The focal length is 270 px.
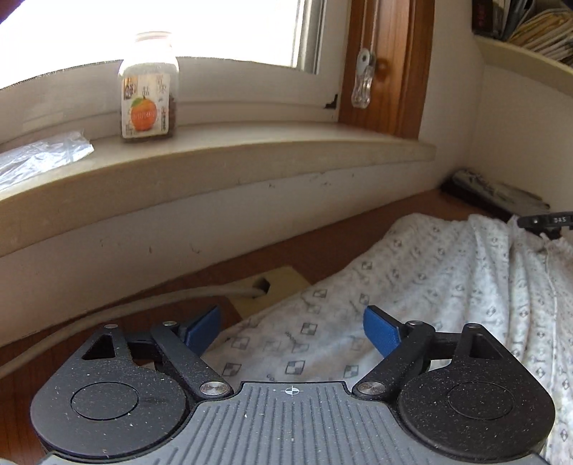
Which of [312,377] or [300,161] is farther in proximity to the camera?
[300,161]

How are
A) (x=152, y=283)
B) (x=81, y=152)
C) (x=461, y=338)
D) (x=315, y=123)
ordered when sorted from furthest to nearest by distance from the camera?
(x=315, y=123) > (x=152, y=283) > (x=81, y=152) > (x=461, y=338)

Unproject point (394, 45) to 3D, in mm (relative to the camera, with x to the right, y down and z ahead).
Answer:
(147, -284, 284)

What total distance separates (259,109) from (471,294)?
1.040ft

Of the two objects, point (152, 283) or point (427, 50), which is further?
point (427, 50)

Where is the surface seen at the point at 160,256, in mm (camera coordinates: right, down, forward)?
(-104, 10, 192)

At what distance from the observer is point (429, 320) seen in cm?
18.2

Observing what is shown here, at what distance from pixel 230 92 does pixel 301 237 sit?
0.610 ft

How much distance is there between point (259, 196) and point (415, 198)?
14.25 inches

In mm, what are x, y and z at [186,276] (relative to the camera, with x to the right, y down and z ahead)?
(-90, 28, 214)

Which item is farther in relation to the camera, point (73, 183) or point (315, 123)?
point (315, 123)

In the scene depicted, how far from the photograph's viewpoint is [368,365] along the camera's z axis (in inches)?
5.58

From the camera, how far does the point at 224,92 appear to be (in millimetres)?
258

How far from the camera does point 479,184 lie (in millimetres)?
575

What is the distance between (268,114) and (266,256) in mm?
185

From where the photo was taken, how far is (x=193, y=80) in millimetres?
227

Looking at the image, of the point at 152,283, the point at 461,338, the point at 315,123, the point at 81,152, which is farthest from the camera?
the point at 315,123

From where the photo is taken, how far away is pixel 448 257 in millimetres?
260

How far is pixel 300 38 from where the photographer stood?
305 mm

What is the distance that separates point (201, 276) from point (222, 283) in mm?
21

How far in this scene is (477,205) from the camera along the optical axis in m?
0.521

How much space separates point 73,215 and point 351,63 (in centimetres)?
40.5

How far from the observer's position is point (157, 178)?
12.8cm
